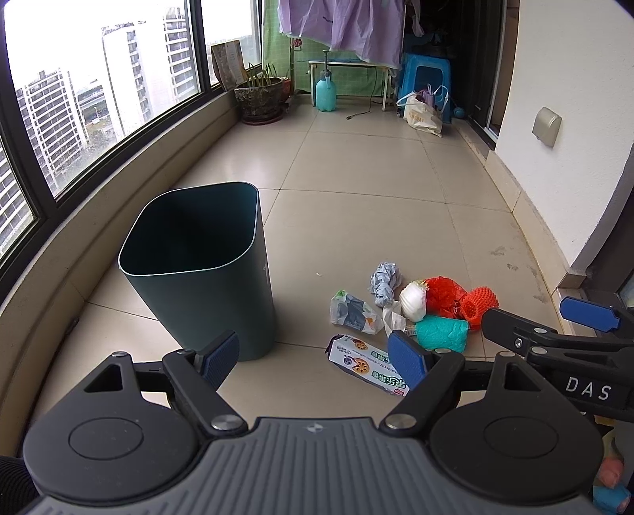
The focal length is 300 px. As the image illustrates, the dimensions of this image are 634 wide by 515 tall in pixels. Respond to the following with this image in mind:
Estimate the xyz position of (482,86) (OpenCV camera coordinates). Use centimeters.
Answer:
(101.6, -113.4, 137.5)

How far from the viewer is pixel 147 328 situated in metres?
0.594

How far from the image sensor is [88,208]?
648 millimetres

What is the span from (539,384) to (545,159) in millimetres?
1019

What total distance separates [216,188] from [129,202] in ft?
1.935

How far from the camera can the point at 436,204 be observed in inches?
36.89

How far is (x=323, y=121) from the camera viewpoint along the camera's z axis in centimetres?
155.8

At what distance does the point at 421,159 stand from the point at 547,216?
2.094 ft

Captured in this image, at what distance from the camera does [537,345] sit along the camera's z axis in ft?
0.355

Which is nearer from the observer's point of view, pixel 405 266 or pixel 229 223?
pixel 229 223

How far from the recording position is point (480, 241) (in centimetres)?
80.2

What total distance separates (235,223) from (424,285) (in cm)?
41.1

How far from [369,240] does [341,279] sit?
0.166 meters

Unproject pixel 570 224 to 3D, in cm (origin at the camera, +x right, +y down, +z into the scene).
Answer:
(70.8, -12.2, 60.6)

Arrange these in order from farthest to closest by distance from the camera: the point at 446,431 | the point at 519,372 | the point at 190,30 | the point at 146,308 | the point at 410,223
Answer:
1. the point at 190,30
2. the point at 410,223
3. the point at 146,308
4. the point at 519,372
5. the point at 446,431

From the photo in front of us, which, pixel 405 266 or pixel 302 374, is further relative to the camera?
pixel 405 266

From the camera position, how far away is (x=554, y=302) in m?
0.627

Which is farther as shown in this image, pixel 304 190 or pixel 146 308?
pixel 304 190

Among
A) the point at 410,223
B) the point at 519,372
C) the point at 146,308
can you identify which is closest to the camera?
the point at 519,372

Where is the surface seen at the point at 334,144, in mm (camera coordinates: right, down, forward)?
(69, -586, 1302)

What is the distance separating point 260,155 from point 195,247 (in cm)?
81.0

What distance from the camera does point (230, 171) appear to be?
1.116m

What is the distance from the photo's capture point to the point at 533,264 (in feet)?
2.406
